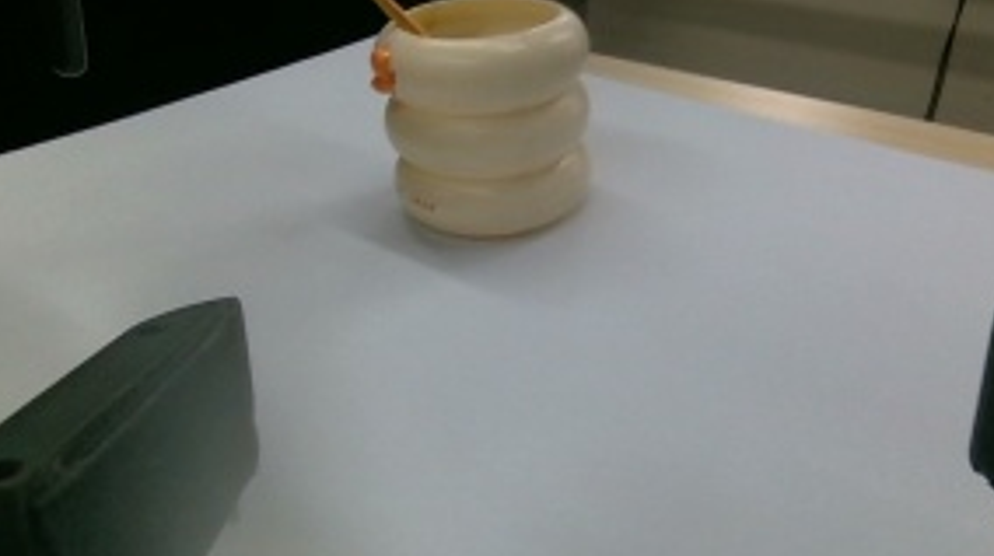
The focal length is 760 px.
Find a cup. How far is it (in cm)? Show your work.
Pixel: (481, 82)
Edges: (386, 115), (586, 115)
Size in pixels = 586 - 386 = 200 px
Real size ≈ 9.5 cm
Depth = focal length * real size / size in pixels = 760 * 9.5 / 200 = 36.1 cm
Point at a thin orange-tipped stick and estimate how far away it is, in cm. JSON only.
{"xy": [383, 1], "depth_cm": 35.0}
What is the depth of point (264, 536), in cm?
23.5
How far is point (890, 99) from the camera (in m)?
1.467
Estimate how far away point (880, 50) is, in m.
1.439
